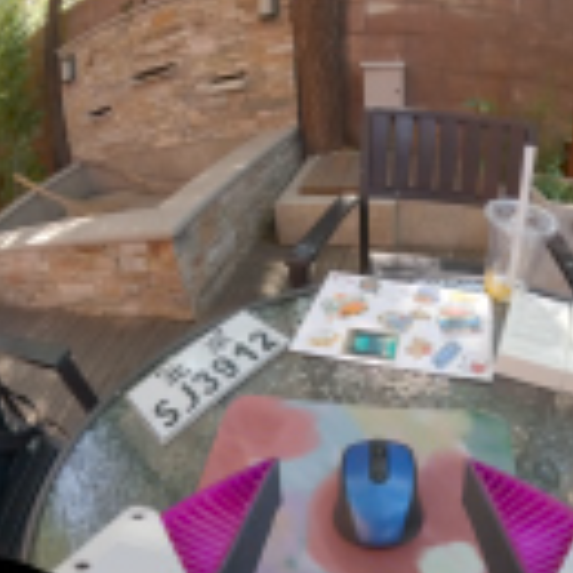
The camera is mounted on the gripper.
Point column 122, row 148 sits 3.45 m from the camera.
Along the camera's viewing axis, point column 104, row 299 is 1.86 m out.
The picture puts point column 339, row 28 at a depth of 2.53 m.
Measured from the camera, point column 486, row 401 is 0.31 m away.
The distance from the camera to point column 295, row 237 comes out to 2.20 m.
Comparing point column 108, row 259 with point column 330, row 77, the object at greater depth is point column 330, row 77.
